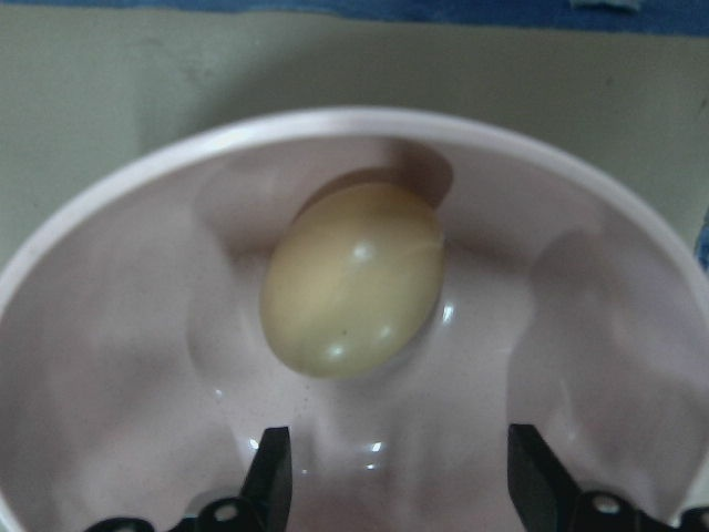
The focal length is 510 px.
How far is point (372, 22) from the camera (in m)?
0.130
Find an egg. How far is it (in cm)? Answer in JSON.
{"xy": [350, 288], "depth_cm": 12.2}
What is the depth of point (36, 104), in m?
0.135
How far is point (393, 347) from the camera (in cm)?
13.0
